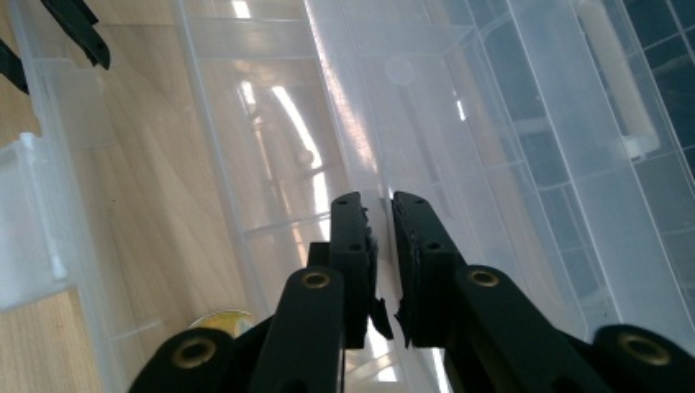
**What's the depth to the spot at pixel (187, 171)? Round it.**
0.26 meters

**How far into the scene is the spot at pixel (210, 149), counting from the camera? Round it.**
0.27 meters

**Say which is nearer to the lens: the spot at pixel (172, 99) or the spot at pixel (27, 295).**
The spot at pixel (27, 295)

**Give me the depth of the spot at pixel (27, 239). Round it.**
0.16 meters

**Please tell me the depth of the spot at pixel (140, 230) as seen from the camera. Round it.**
0.24 meters

**what is distance of the spot at pixel (123, 210) to the camera
Round it.**
0.24 meters

**How far apart are the spot at pixel (140, 230) and the spot at pixel (210, 149) in real space, point to point? Round it.**
0.08 meters

